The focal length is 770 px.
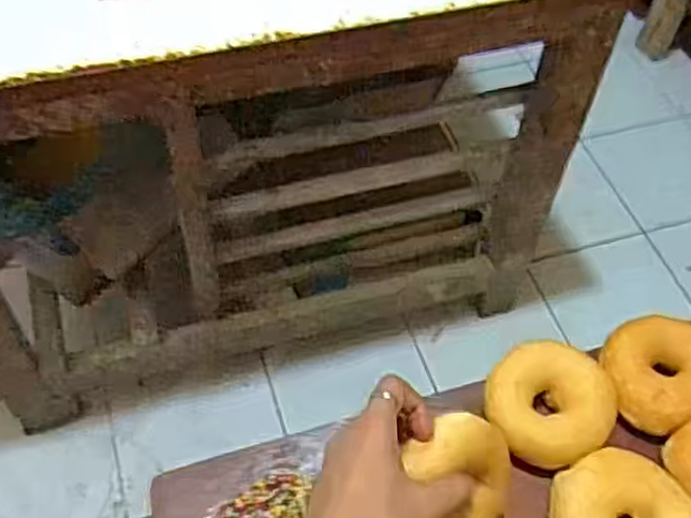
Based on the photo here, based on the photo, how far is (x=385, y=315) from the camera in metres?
1.54

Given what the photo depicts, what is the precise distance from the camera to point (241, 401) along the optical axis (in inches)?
58.42

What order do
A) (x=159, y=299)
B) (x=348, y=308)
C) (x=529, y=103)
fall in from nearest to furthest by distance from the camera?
(x=529, y=103)
(x=159, y=299)
(x=348, y=308)

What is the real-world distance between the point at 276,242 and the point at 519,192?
442 mm

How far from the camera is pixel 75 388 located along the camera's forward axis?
4.687 feet

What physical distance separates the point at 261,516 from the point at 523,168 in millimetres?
952

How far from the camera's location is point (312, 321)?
149.4 cm

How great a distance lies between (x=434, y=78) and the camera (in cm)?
121.3

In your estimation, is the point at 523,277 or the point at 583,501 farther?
the point at 523,277

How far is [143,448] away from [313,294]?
0.43 meters

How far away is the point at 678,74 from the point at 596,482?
1.96 m

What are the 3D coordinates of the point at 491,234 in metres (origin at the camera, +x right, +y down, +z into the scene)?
(0.279, -0.047, 1.477)

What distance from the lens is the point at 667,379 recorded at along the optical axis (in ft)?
1.99

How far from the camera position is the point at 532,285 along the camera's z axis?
1.57 m

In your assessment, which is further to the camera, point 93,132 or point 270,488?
point 93,132

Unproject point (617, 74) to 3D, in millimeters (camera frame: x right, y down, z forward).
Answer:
(833, -566, 2371)

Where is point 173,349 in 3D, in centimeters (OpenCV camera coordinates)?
(-31.1, 16.3, 140.0)

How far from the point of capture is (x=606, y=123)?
2.46m

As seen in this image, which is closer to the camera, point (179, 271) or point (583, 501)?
point (583, 501)

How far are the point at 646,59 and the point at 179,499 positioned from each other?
2133 millimetres

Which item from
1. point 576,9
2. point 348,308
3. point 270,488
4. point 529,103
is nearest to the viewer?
point 270,488

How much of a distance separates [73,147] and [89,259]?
0.21 meters

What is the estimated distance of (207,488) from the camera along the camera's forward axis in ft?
1.87
